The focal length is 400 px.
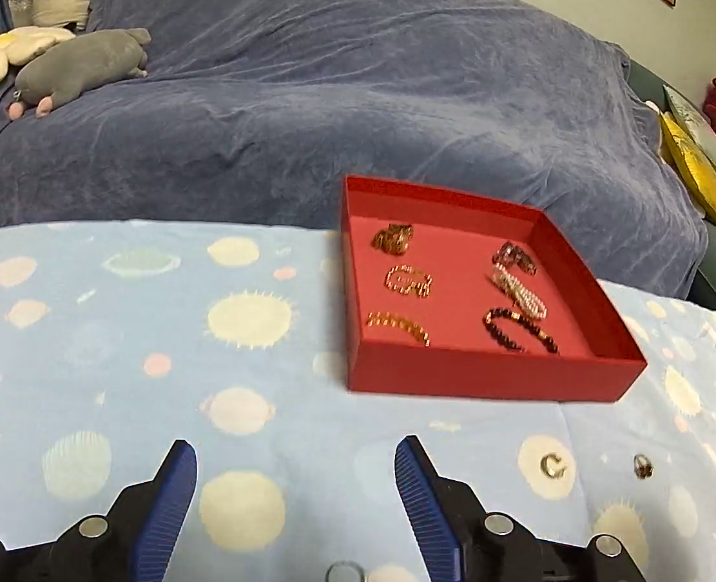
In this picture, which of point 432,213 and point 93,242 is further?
point 432,213

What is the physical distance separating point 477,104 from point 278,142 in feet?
2.104

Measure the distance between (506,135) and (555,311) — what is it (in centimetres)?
70.7

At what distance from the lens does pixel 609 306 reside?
1.028ft

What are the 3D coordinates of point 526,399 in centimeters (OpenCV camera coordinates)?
(12.7, 7.6, 27.1)

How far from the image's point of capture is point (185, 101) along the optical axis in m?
0.765

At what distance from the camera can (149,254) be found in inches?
12.96

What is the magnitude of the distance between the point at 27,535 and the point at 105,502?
5.4cm

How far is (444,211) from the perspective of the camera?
439 millimetres

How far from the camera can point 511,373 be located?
249 millimetres

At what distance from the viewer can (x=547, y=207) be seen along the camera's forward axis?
0.860 meters

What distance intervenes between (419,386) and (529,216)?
297mm

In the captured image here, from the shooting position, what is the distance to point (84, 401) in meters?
0.202

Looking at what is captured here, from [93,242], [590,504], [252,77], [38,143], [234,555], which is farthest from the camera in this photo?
[252,77]

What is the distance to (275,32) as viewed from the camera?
99.6 cm

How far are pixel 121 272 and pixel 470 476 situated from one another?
318 mm

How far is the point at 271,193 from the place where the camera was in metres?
0.811

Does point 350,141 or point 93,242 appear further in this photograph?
point 350,141

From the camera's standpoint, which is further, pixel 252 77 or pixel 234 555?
pixel 252 77

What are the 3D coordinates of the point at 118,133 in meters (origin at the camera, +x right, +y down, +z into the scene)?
(-0.500, -0.366, 0.712)

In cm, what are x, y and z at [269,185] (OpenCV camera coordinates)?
(-17.7, -22.3, 80.2)

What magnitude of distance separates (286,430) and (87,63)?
3.626ft

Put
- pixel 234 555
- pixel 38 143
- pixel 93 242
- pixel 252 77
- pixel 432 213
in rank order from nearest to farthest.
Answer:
pixel 234 555, pixel 93 242, pixel 432 213, pixel 38 143, pixel 252 77
